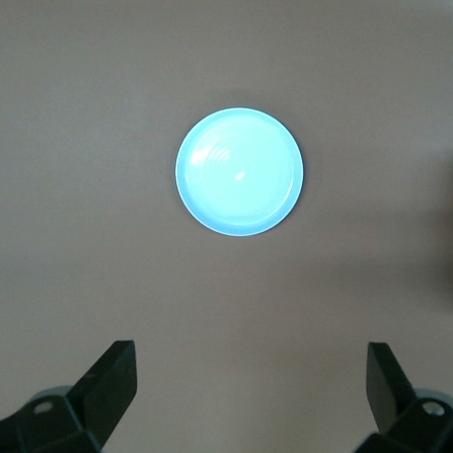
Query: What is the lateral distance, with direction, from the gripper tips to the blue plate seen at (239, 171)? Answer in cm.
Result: left by 4 cm
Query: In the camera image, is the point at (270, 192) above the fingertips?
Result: yes
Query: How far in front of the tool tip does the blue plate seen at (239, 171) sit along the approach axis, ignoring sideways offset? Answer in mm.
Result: roughly 427 mm
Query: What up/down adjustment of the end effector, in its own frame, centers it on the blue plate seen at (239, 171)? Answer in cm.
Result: up by 9 cm
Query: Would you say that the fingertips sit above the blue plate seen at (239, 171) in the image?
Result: no
